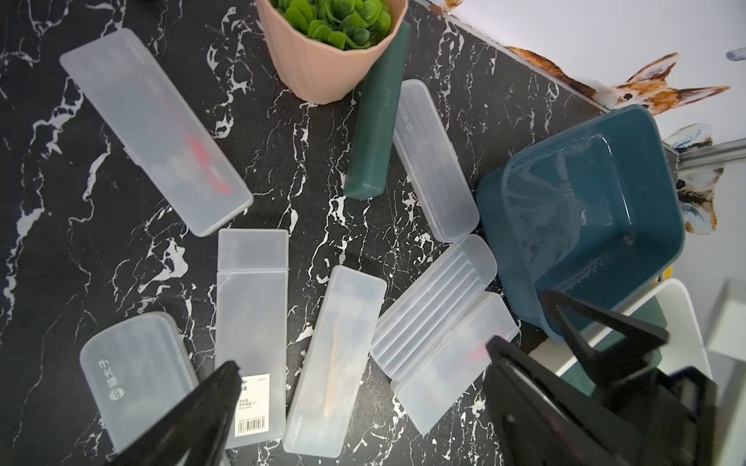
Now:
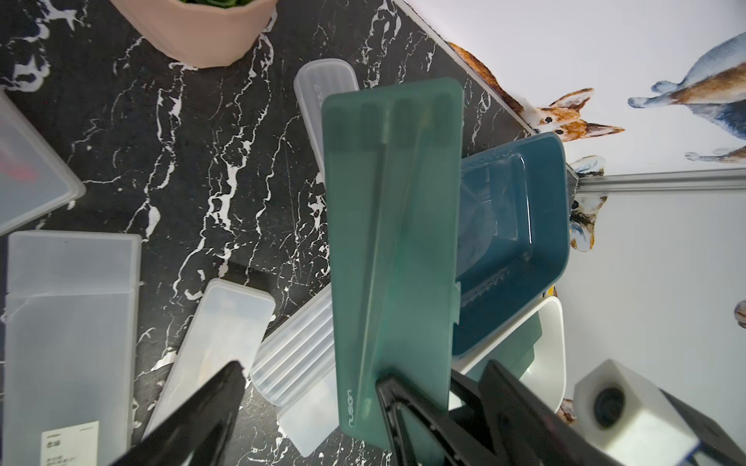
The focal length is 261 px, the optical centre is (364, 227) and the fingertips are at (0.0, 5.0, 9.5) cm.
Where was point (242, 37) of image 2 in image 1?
[359, 71]
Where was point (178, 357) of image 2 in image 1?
[315, 331]
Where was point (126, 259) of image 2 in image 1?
[282, 247]
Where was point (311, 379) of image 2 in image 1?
[421, 358]
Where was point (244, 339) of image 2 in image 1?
[364, 317]
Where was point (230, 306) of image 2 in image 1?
[350, 288]
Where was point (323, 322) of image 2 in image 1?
[424, 305]
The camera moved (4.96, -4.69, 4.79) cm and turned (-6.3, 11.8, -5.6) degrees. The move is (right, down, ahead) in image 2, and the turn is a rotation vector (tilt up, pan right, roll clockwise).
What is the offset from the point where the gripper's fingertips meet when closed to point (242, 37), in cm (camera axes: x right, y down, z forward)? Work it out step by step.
Match in image 1: (359, 71)
Lens distortion: small
Without the rotation = (359, 71) rotated by (6.3, -11.8, 5.6) degrees = (320, 23)
Shift in x = 320 - 242 = 78 px
Pixels from centre = 320 - 364 = -44 px
Depth = (focal length * move right - pixels from centre * move ahead) / shift = (261 * 4.96 - (-44) * 4.79) / 78 = (1294.56 - (-210.76)) / 78 = 1505.32 / 78 = 19.3 cm
Right of the camera: about -9.0 cm
Down from the camera: about -13.2 cm
From the fingertips = (right, down, depth) - fingertips = (-9.0, -13.2, 19.3) - (0.0, 5.0, 9.5) = (-9.0, -18.2, 9.8) cm
Between the fingers? no
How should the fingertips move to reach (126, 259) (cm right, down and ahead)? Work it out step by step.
Match in image 1: (282, 247)
Lens distortion: small
Without the rotation = (282, 247) rotated by (6.3, -11.8, 5.6) degrees = (218, 207)
Shift in x = 218 - 126 = 92 px
Pixels from centre = 218 - 364 = -146 px
Depth = (focal length * move right - pixels from centre * move ahead) / shift = (261 * 4.96 - (-146) * 4.79) / 92 = (1294.56 - (-699.34)) / 92 = 1993.9 / 92 = 21.7 cm
Right of the camera = (x - centre x) * depth / focal length = (126 - 364) * 21.7 / 261 = -19.8 cm
Down from the camera = (y - centre y) * depth / focal length = (259 - 227) * 21.7 / 261 = 2.7 cm
From the fingertips = (right, down, depth) - fingertips = (-19.8, 2.7, 21.7) - (0.0, 5.0, 9.5) = (-19.8, -2.3, 12.2) cm
Between the fingers? no
